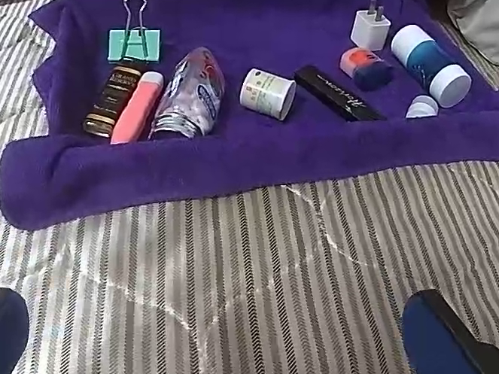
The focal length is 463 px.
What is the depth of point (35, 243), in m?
0.251
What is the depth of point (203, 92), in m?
0.295
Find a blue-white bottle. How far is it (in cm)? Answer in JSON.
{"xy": [429, 66], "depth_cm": 34.2}
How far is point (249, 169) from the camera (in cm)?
27.3
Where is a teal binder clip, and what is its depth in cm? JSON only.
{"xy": [135, 42], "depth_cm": 35.7}
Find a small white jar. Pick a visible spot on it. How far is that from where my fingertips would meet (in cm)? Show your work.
Where the fingertips would meet: at (215, 281), depth ≈ 13.1 cm
Small white jar: at (266, 93), depth ≈ 30.9 cm
Forward = object depth − fingertip depth = 30.9 − 13.1 = 17.8 cm
Right of the fingertips ≈ 3.4 cm
Down from the fingertips ≈ -8.1 cm
Total distance = √(forward² + right² + down²) = √(17.8² + 3.4² + (-8.1)²) = 19.8 cm
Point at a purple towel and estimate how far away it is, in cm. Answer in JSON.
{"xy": [260, 158], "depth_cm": 27.0}
